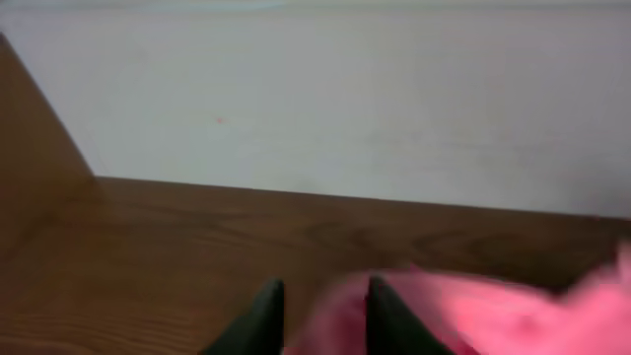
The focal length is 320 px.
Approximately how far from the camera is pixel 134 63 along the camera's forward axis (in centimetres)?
53.4

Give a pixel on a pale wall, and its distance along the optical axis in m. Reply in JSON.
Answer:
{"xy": [344, 89], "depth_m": 0.512}

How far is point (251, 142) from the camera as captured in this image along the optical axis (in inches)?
23.86

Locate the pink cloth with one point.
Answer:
(493,316)

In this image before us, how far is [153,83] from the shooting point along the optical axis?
554 millimetres

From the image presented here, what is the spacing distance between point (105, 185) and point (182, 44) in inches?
15.93

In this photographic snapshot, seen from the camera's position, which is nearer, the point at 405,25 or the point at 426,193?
the point at 405,25

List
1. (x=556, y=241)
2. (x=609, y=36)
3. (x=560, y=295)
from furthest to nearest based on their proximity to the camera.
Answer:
1. (x=556, y=241)
2. (x=560, y=295)
3. (x=609, y=36)

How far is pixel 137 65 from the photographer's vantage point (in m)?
0.536

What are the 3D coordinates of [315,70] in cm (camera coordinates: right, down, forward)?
(-0.5, -16.8, 49.8)

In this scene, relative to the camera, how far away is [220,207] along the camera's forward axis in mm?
647

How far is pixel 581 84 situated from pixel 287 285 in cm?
52.7

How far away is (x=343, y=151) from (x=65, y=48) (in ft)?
1.660

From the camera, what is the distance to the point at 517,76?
459 millimetres

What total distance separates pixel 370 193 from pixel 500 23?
1.163ft

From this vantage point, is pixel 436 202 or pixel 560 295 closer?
pixel 560 295

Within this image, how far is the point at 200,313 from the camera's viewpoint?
0.479m

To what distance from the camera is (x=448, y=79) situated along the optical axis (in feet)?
1.562

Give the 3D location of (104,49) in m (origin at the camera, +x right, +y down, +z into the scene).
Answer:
(-0.356, -0.214, 0.526)
